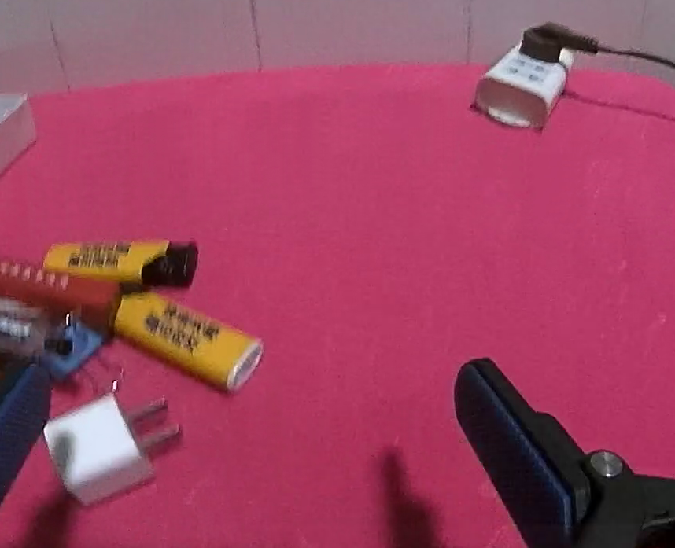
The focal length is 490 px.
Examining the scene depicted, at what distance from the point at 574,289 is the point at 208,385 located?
0.170m

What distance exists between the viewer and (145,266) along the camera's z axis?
21.0 cm

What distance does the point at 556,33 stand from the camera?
0.325 meters

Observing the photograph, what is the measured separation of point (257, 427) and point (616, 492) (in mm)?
129

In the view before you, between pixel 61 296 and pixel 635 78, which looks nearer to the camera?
pixel 61 296

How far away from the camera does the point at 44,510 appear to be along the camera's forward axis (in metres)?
0.137

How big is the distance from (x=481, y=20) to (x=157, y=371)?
39.2 cm

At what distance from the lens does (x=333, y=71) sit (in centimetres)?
39.5

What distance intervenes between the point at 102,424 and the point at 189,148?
8.57 inches

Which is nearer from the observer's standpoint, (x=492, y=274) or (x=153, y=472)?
(x=153, y=472)

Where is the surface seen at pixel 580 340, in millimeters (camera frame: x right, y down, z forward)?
(107, 31, 192)

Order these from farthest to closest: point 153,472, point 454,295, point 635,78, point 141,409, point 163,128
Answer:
1. point 635,78
2. point 163,128
3. point 454,295
4. point 141,409
5. point 153,472

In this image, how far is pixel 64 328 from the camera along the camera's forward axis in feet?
0.520

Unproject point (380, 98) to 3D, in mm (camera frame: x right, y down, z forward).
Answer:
(36, -132, 354)

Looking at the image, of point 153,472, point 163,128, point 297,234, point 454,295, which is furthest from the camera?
point 163,128

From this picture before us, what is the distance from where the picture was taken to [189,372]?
0.597 feet

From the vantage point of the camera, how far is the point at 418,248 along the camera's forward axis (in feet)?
0.774

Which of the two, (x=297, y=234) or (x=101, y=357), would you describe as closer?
(x=101, y=357)

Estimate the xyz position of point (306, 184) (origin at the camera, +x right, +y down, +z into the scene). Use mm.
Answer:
(-18, -51, 275)

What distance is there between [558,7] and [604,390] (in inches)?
14.49

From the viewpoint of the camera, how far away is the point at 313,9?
37.1cm

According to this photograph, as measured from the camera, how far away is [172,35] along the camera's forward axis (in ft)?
1.227

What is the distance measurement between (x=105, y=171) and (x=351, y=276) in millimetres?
185
